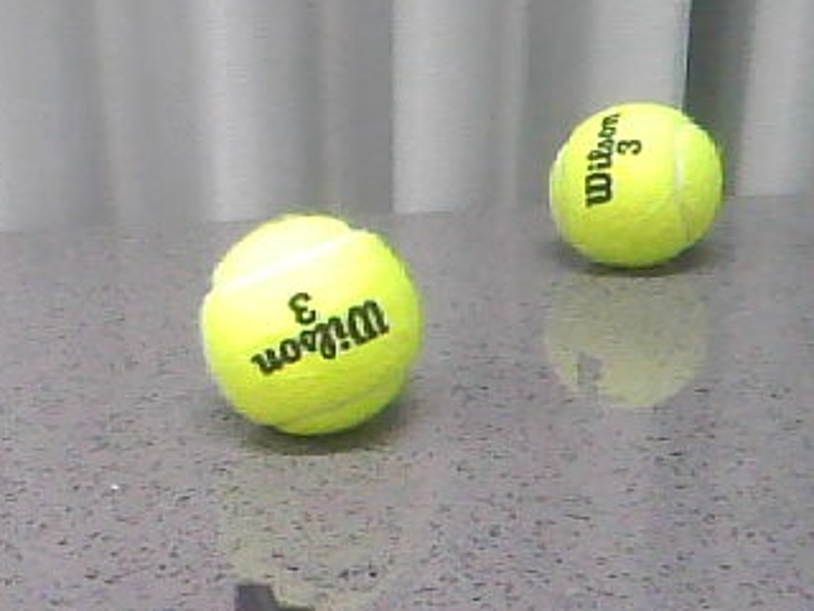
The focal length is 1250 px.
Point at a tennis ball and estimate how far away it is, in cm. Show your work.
Location: (309, 319)
Edges: (269, 427), (350, 226)
Apparent size = √((350 - 269)² + (427 - 226)²) = 217 px
Real size ≈ 6.5 cm
Distance from the camera = focal length × real size / apparent size = 1250 × 6.5 / 217 = 37.4 cm
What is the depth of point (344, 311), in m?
0.362
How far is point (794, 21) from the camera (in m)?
0.603
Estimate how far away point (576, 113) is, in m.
0.631
